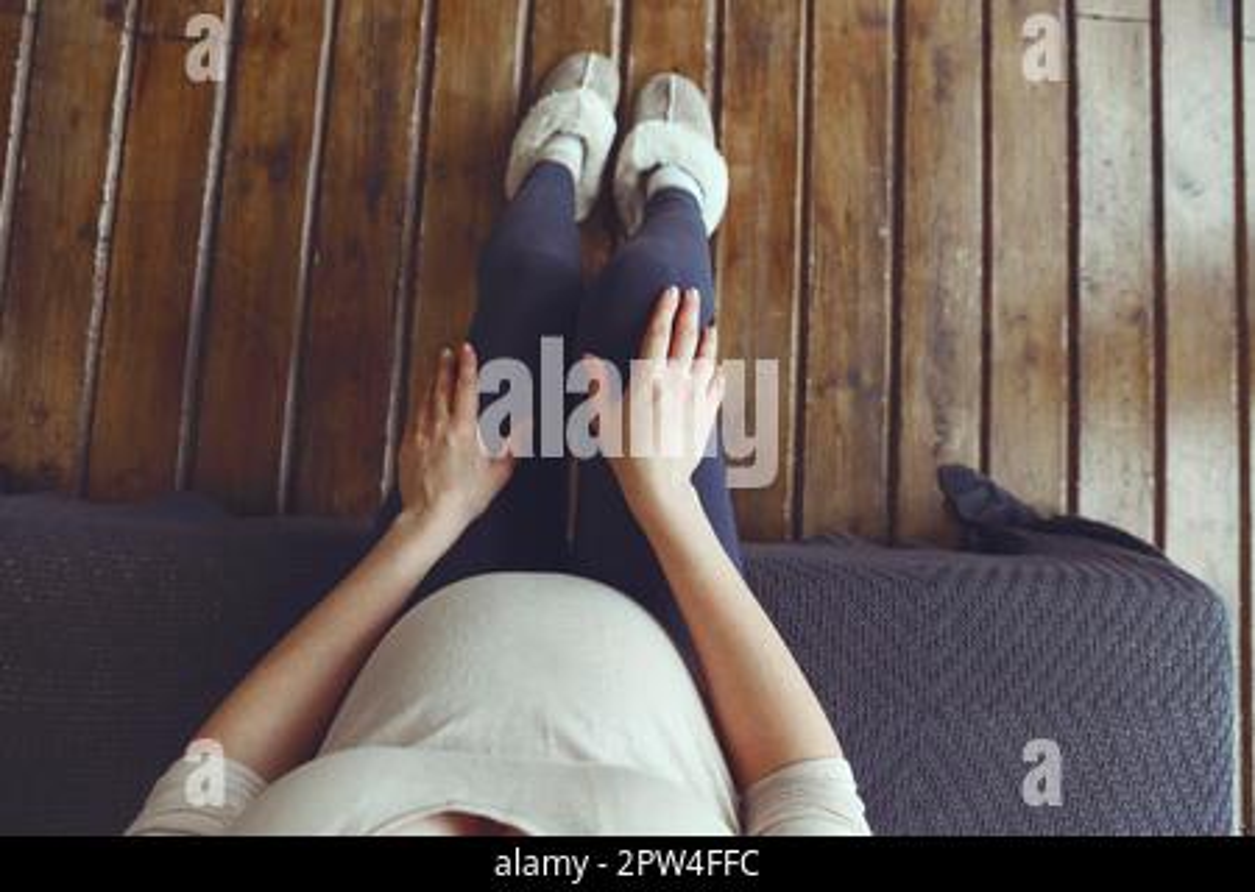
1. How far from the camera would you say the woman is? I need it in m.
It's 1.82 metres away.
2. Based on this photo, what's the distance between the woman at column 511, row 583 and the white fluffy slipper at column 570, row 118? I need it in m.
approx 0.97 metres
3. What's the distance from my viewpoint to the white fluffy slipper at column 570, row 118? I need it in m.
Its depth is about 2.53 metres.
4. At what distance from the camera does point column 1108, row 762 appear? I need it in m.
About 2.19 metres.
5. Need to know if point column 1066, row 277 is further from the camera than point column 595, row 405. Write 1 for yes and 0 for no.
1
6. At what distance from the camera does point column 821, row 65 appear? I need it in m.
It's roughly 2.68 metres from the lens.
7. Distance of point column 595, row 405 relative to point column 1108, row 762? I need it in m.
Straight line: 0.85 metres.
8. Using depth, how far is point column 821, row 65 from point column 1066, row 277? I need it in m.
Just about 0.53 metres.
